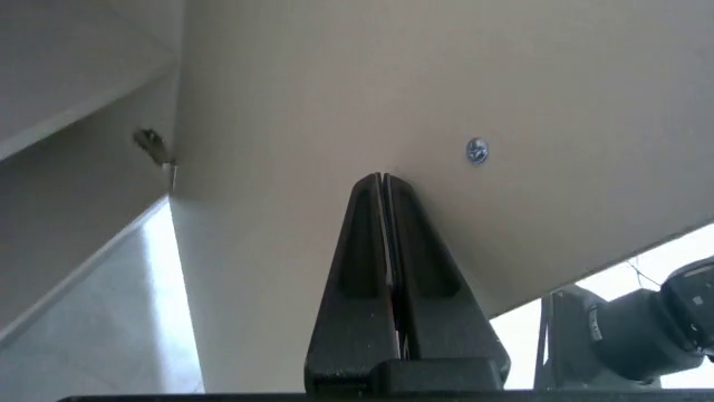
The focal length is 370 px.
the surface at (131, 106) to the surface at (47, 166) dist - 165mm.
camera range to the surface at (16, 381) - 503mm.
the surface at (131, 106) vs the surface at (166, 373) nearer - The surface at (131, 106).
